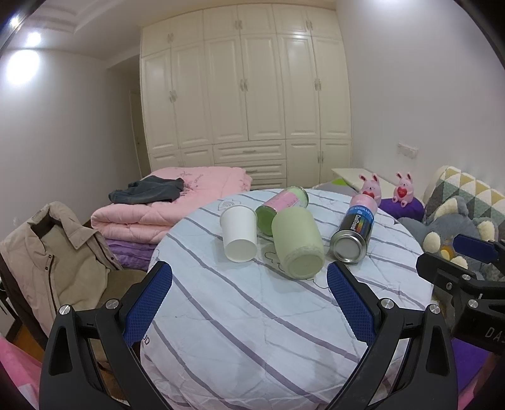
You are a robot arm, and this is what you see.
Straight-line distance, the white paper cup located at (x=239, y=232) to the striped quilt mound located at (x=253, y=315): 131 mm.
Width-wise, the white paper cup located at (x=239, y=232) comes in at 57 mm.
The direct distance between the black-and-blue CoolTowel can located at (x=353, y=235) and the pale green frosted cup located at (x=298, y=244) works out to 92 mm.
Physically, the white paper cup located at (x=239, y=232) is about 103 mm in length.
